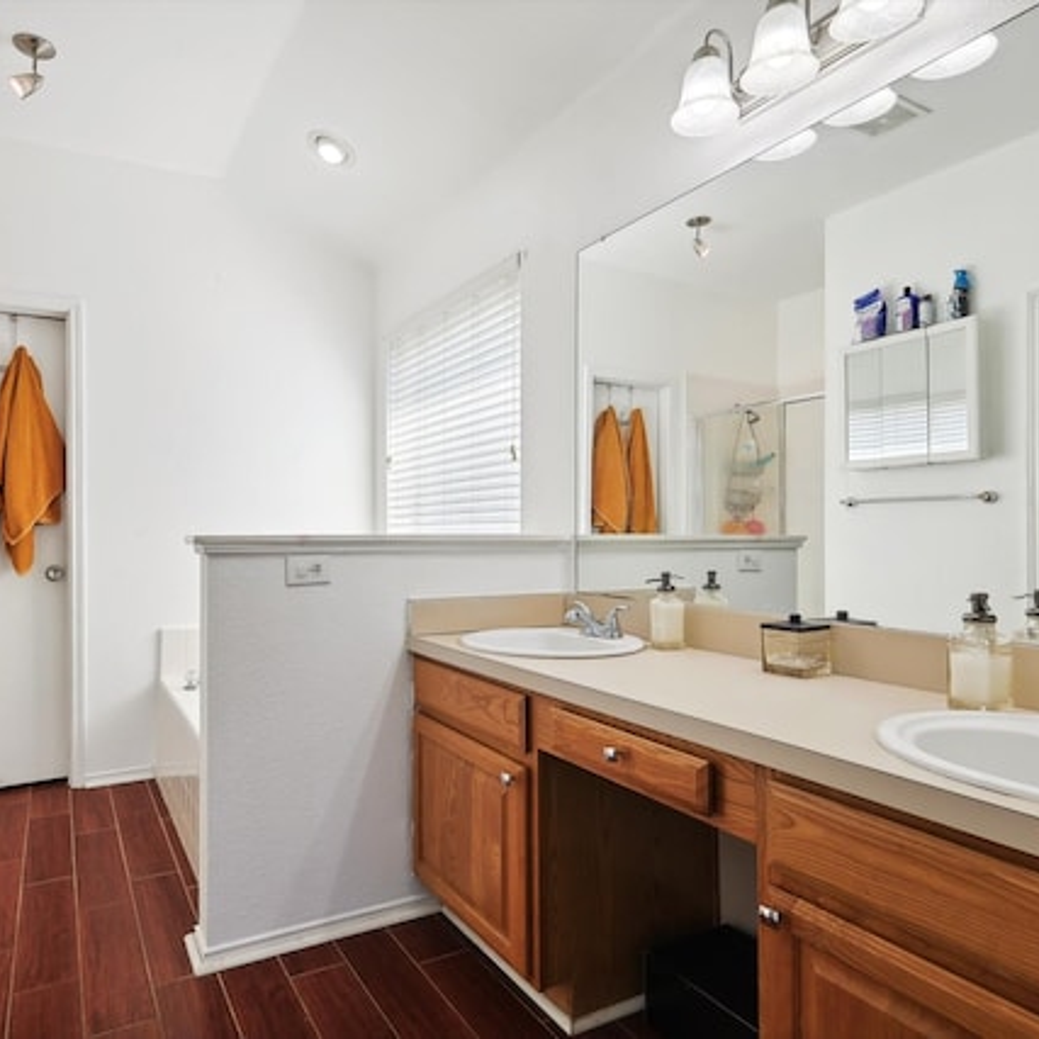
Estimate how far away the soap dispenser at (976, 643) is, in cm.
126.4
